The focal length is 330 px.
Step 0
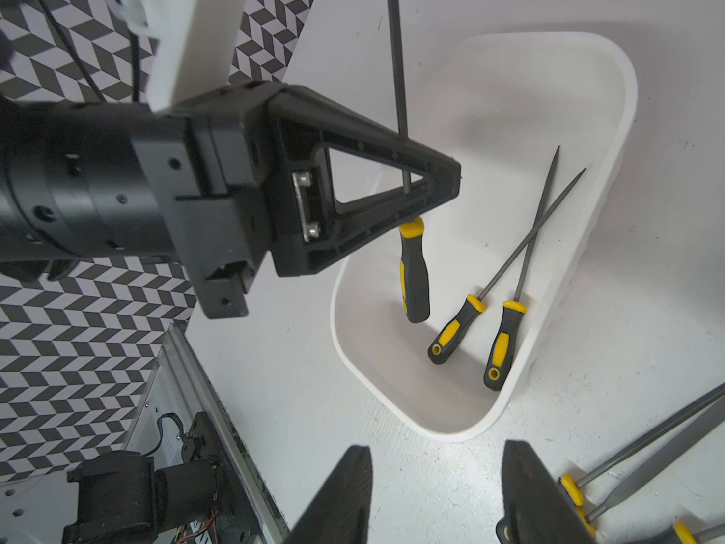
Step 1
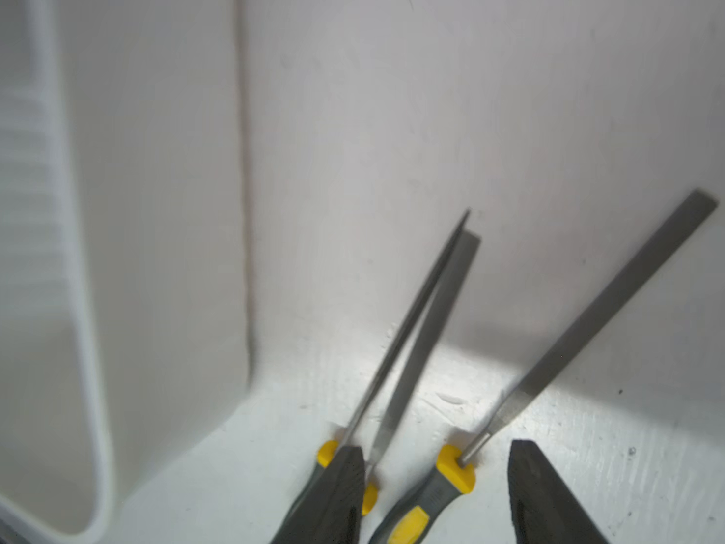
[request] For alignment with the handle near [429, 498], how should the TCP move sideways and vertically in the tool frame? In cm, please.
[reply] The move is 0.4 cm to the right and 4.5 cm down.
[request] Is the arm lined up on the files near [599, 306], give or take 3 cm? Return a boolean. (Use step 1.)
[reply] False
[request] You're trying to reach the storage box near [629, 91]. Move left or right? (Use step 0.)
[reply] Right for the storage box near [629, 91].
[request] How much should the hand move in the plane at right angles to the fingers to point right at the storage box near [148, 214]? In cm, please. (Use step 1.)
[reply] You'd go 8.5 cm to the left and 5.5 cm up.
